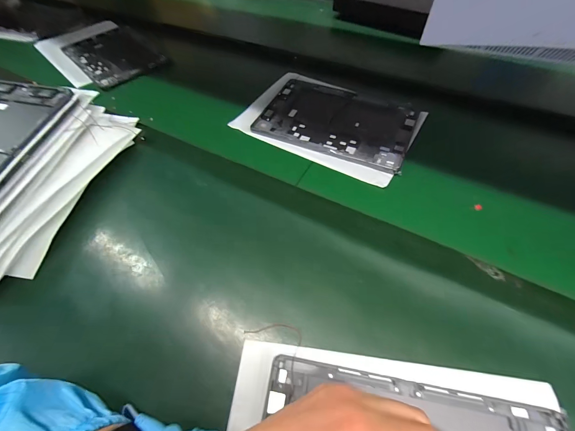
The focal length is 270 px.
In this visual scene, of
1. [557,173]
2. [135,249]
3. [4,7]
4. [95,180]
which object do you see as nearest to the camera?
[135,249]

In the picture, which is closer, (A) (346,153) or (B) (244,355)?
(B) (244,355)

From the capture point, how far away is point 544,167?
0.440 meters

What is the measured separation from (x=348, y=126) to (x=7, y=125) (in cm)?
52.3

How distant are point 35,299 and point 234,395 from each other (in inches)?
11.31

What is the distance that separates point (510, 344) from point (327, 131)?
364 millimetres

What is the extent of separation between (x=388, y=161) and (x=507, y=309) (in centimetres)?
23.5

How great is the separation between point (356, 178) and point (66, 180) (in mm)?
405

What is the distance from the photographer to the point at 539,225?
35.1 cm

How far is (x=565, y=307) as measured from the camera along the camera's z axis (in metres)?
0.280

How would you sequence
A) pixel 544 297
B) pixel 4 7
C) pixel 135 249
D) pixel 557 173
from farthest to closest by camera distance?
pixel 4 7 → pixel 557 173 → pixel 135 249 → pixel 544 297

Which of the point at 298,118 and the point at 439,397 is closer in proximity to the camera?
the point at 439,397

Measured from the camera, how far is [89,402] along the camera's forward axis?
19.8 centimetres

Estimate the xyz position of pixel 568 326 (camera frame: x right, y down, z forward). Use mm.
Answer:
(278, 110, 268)

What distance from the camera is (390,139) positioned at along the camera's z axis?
17.26 inches

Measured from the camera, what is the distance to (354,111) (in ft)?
1.573

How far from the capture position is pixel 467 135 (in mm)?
446

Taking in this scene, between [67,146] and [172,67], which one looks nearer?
[67,146]

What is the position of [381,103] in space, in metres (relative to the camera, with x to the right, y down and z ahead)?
(0.168, -0.202, 0.486)

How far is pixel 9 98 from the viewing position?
41.3 centimetres

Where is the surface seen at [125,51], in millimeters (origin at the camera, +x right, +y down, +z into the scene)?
(-390, -393, 651)

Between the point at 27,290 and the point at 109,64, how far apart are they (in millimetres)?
533

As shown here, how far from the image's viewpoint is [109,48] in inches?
26.18
